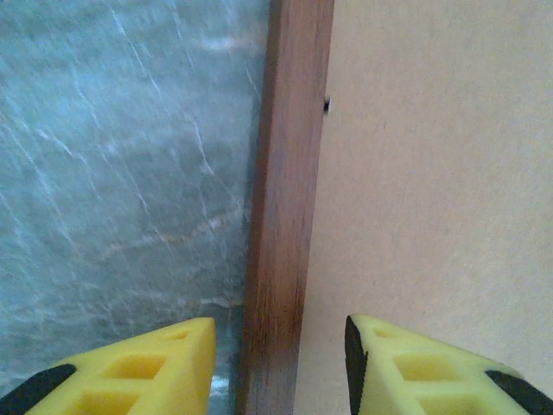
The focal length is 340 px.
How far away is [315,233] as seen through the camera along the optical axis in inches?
4.55

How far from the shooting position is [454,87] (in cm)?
12.3

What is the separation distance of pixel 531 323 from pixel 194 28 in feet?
0.57

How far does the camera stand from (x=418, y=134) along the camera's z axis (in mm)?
121

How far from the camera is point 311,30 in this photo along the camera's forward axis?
0.10 metres

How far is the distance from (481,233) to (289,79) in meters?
0.10

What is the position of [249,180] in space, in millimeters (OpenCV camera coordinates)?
(-7, -9, 107)

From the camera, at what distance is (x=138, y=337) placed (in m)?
0.08

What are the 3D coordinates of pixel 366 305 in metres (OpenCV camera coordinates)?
(0.034, 0.035, 0.123)

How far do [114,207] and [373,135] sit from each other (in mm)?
87

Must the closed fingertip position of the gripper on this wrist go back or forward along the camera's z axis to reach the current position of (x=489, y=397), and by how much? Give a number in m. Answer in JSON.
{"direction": "back", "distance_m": 0.039}

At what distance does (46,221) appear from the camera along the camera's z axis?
3.71 inches

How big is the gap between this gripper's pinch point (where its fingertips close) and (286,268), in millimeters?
20

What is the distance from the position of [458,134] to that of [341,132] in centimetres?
4.7

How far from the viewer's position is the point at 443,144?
124 mm

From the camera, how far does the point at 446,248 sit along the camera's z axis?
12.9 centimetres

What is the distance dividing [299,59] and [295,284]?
6.8 centimetres

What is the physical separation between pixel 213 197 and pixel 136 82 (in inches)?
1.56

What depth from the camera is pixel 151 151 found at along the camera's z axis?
9.9 centimetres

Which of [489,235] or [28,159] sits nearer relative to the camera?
[28,159]

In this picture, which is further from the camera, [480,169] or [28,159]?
[480,169]

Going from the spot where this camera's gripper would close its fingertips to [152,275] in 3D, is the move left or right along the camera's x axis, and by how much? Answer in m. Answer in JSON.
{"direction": "left", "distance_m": 0.037}

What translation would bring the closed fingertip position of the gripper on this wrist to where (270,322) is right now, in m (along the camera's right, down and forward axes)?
(-0.002, 0.000, 0.010)

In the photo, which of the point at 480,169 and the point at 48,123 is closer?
the point at 48,123

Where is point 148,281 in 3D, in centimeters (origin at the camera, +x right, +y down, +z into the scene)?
(-3.8, 2.2, 10.2)
